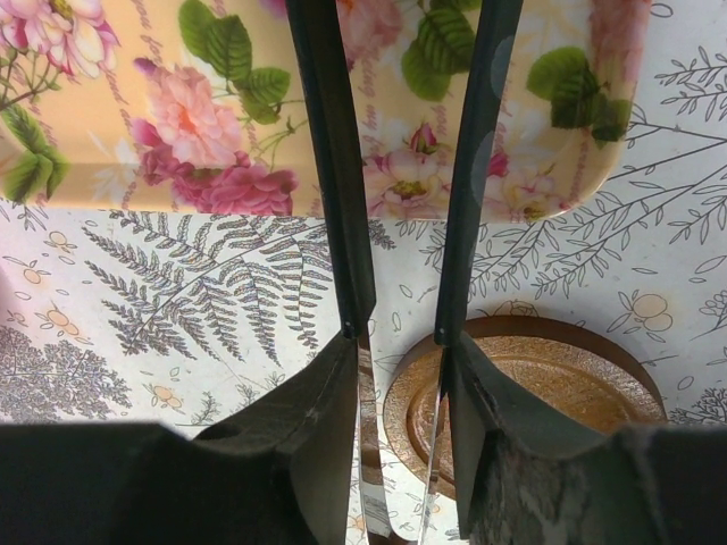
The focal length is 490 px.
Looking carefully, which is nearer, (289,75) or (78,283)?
(289,75)

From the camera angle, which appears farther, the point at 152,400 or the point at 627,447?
the point at 152,400

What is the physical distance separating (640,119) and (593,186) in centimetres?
2.4

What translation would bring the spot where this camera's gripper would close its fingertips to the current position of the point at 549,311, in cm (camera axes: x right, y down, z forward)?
(5.1, -0.7, 1.5)

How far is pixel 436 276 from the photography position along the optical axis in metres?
0.17

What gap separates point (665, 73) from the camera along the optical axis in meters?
0.12

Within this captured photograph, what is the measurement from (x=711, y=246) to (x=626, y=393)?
0.185ft

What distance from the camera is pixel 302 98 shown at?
143 mm

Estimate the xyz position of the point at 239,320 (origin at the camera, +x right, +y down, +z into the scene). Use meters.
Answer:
(-0.051, 0.020, 0.211)

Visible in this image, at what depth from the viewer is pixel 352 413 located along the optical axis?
0.11m

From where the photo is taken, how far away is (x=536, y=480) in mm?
46

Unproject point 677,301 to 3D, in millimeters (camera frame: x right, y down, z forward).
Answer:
(100, 9, 147)

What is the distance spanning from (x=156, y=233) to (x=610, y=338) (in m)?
0.17

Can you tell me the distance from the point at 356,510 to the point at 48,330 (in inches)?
7.21

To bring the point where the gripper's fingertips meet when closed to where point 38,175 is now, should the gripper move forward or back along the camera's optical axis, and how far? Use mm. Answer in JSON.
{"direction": "forward", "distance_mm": 35}

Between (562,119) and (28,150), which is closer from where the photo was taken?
(562,119)

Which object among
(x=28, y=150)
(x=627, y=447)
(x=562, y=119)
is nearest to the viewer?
(x=627, y=447)

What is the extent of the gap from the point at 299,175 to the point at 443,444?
0.411ft

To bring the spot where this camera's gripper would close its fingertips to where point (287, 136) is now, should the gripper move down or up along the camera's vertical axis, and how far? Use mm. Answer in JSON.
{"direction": "up", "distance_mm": 61}

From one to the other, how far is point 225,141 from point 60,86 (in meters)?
0.06

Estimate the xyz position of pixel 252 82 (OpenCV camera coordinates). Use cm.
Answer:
(-3.1, -5.5, 14.5)

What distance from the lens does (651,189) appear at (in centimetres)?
13.1

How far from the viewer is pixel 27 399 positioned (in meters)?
0.30

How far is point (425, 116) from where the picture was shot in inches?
5.34

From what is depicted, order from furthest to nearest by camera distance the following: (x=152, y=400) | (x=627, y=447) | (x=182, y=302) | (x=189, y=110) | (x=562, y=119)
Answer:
(x=152, y=400), (x=182, y=302), (x=189, y=110), (x=562, y=119), (x=627, y=447)

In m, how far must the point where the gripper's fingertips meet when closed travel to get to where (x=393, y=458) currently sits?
0.11

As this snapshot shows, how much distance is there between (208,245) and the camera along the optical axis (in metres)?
0.19
